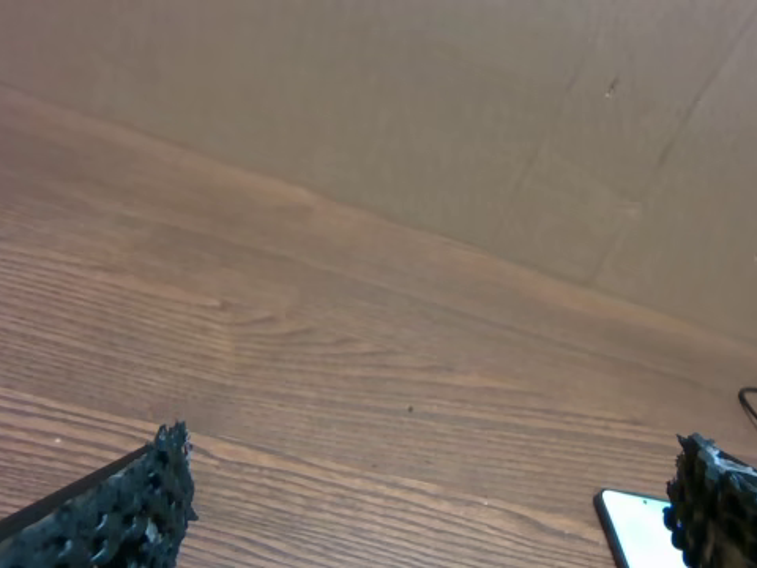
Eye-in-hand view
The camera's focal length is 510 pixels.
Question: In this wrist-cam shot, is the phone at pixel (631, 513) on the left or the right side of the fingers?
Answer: Right.

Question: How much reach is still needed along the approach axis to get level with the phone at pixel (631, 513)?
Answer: Approximately 6.7 in.

